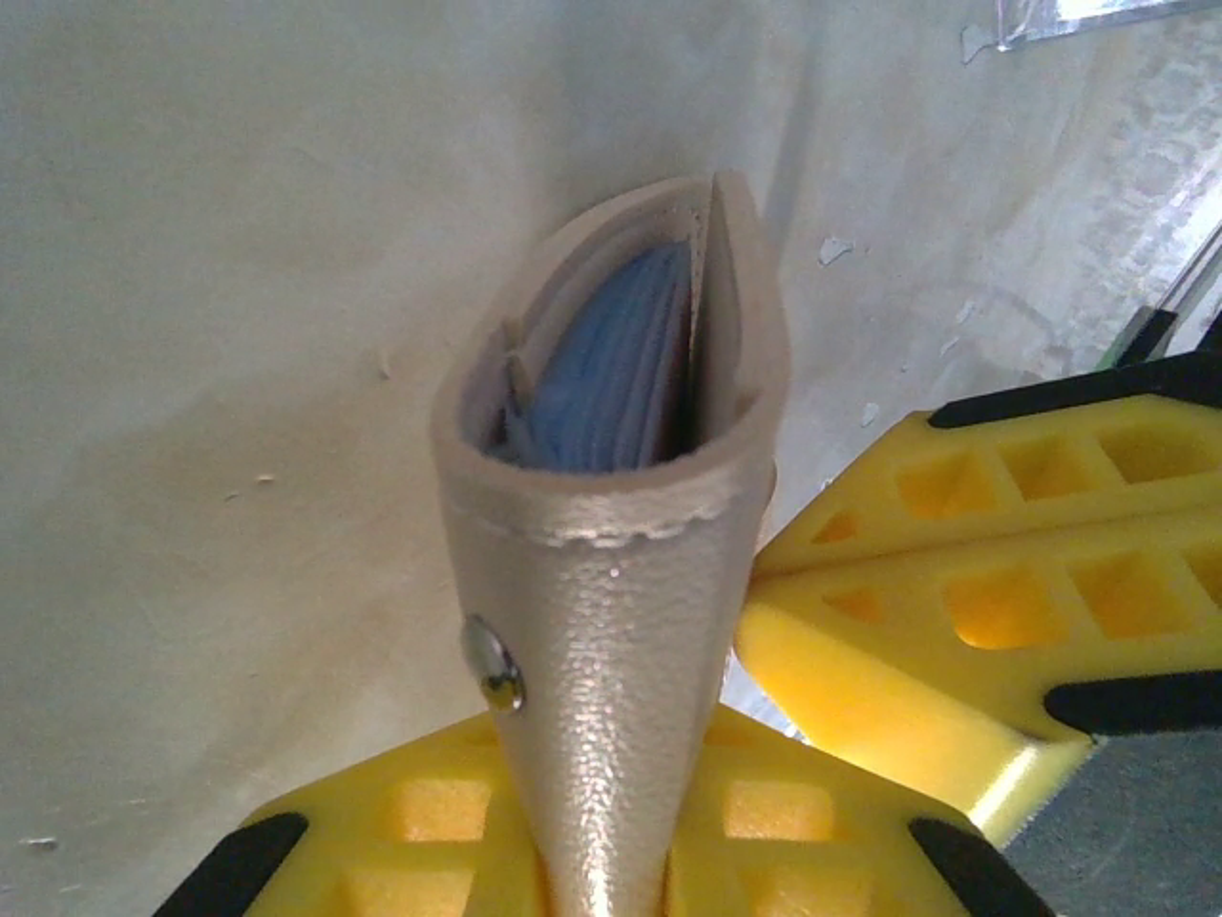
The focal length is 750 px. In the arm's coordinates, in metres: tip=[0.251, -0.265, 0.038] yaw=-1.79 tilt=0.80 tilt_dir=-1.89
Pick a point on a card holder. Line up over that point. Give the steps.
Card holder: pixel (608, 554)
Going straight down, the gripper lands at: (470, 631)
Offset right in the picture ≈ -0.020 m (measured parallel to the ground, though from here the point appears right of the landing spot)
Offset up in the picture ≈ 0.050 m
Picture right, in the arm's axes = (cos(yaw), sin(yaw)) = (cos(-1.79), sin(-1.79)) = (-0.217, -0.976)
Picture up, in the arm's axes = (-sin(yaw), cos(yaw)) = (0.976, -0.217)
Move = offset right × picture right + offset up × picture up = -0.020 × (-0.217, -0.976) + 0.050 × (0.976, -0.217) = (0.053, 0.009) m
Target = tip + move = (0.251, -0.265) + (0.053, 0.009) = (0.304, -0.256) m
Distance to move = √(0.053² + 0.009²) = 0.054 m
Lined up to begin with (within 0.02 m)? 0.054 ≥ 0.02, so no
